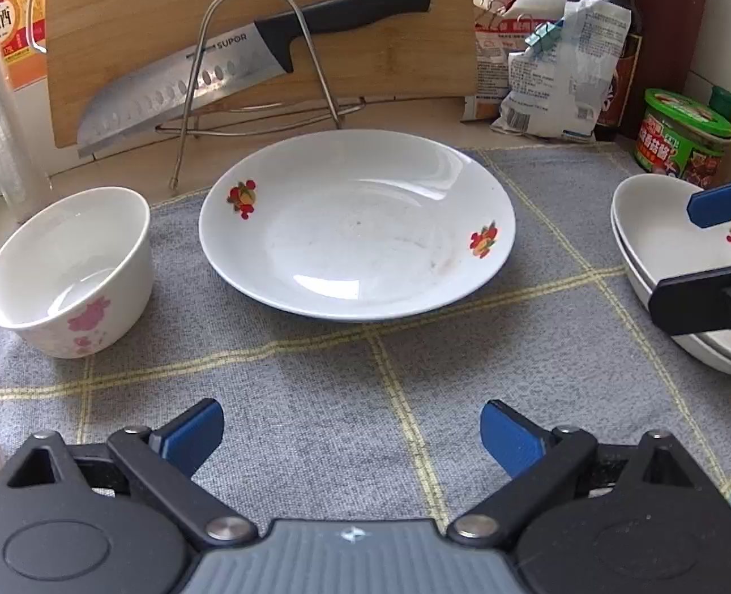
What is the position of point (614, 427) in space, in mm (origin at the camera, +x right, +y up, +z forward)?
(120, -62, 170)

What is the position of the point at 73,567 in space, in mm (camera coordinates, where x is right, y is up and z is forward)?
(-39, -37, 38)

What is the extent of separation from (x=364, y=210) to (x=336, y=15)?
0.479ft

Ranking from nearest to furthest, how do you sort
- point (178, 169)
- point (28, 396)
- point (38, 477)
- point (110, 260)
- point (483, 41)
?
point (38, 477) < point (28, 396) < point (110, 260) < point (178, 169) < point (483, 41)

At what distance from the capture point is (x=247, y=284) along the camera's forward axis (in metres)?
0.20

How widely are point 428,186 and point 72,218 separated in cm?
23.5

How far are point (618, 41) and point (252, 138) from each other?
0.36 metres

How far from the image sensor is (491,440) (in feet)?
0.42

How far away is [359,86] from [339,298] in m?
0.18

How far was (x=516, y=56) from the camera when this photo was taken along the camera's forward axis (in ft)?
1.05

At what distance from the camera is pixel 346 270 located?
0.23m

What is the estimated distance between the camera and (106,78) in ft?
0.82

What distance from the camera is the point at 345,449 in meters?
0.17

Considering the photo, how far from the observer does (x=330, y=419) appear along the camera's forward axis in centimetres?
17.8

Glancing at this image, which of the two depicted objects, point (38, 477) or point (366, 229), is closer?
point (38, 477)

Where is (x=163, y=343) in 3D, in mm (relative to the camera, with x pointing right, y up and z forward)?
(-106, -24, 203)

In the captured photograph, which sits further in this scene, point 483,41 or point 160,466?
point 483,41

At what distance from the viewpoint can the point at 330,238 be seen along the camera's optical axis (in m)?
0.25

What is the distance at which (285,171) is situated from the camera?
0.917ft

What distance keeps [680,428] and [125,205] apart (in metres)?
0.33

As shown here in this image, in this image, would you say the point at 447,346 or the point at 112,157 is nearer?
the point at 447,346

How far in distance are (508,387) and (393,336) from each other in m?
0.06

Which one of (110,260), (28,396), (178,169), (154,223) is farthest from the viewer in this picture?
(178,169)
